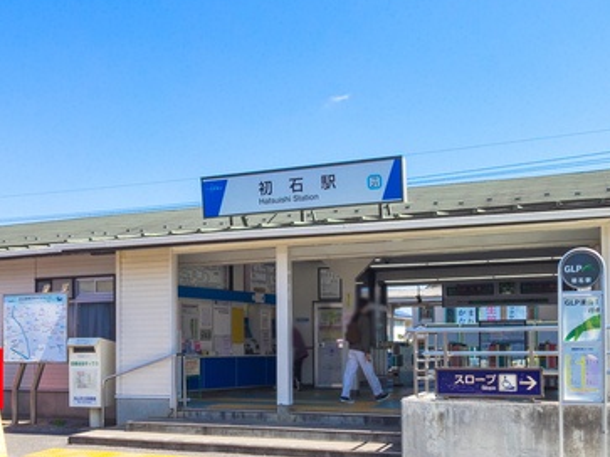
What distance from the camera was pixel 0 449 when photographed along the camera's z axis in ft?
36.5

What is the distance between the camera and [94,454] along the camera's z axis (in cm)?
1173

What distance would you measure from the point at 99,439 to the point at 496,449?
6294 mm

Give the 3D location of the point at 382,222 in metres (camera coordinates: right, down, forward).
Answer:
(1.14, -0.08, 12.45)

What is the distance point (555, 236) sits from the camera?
12385mm

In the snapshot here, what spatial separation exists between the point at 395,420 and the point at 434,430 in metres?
2.45

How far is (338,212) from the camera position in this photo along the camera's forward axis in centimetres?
1533

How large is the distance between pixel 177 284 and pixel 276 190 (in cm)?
261

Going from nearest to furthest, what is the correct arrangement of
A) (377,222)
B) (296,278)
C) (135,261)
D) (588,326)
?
(588,326)
(377,222)
(135,261)
(296,278)

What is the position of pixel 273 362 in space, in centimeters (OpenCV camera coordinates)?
(-75, 311, 1915)

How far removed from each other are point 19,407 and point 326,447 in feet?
26.0

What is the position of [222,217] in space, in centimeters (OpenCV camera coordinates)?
(-146, -19, 1464)

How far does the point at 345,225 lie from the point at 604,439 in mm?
5070

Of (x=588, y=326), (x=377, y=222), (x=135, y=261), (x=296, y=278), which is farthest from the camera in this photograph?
(x=296, y=278)

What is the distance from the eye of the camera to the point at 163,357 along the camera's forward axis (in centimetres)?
1419

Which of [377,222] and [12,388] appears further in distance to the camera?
[12,388]

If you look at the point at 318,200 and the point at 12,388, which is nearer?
the point at 318,200

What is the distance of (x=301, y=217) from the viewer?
13798mm

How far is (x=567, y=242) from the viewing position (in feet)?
40.9

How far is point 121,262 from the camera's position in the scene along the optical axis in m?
14.9

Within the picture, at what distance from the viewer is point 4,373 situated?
16.2 metres

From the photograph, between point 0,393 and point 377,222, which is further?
point 0,393

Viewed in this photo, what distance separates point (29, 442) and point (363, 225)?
21.1 feet
